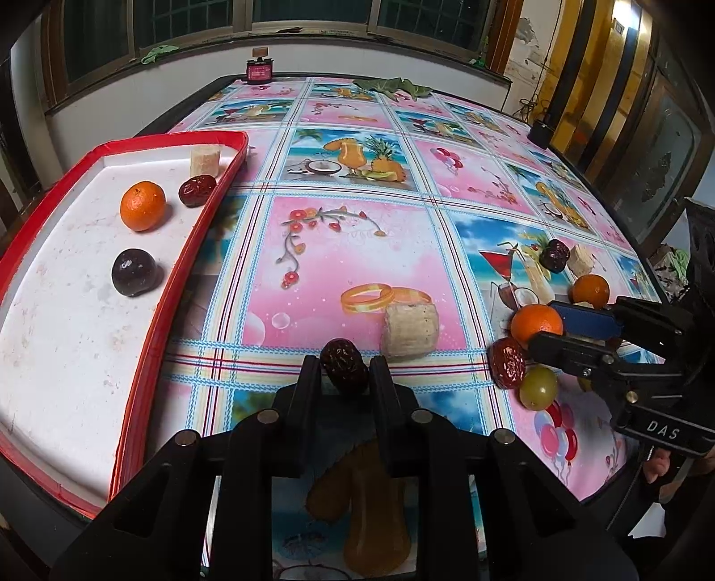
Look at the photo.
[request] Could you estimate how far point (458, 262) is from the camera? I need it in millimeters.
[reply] Around 184 mm.
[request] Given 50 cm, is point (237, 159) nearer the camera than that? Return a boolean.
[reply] true
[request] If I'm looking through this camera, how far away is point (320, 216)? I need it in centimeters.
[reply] Its depth is about 19.6 cm.
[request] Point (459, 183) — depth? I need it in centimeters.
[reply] Its depth is about 25.5 cm.
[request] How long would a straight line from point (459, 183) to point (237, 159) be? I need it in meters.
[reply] Roughly 0.216 m in a straight line.
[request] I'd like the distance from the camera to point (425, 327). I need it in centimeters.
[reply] That's 12.0 cm.
